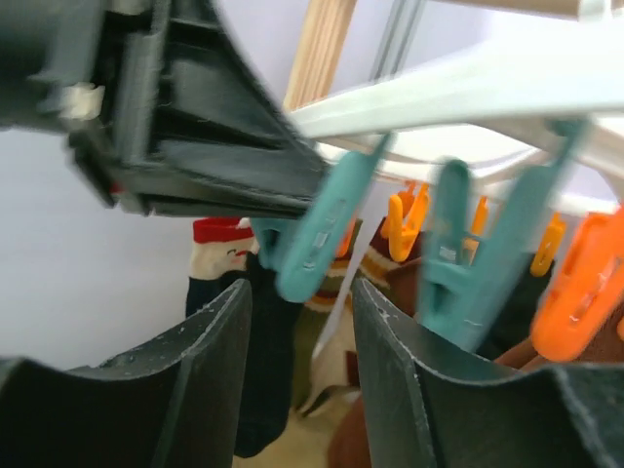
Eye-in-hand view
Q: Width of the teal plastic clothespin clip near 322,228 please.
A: 15 mm
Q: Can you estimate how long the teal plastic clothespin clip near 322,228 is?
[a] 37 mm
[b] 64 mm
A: b
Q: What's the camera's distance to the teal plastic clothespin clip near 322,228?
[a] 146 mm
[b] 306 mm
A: a
